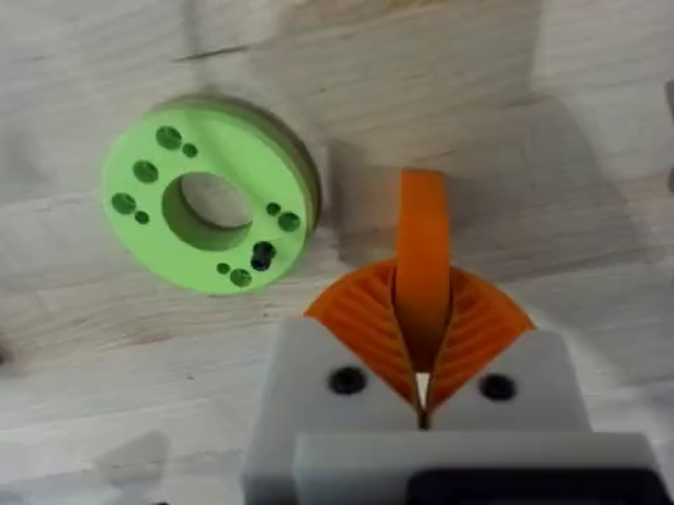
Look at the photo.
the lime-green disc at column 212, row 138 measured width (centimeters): 9
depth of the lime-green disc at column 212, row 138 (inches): 8
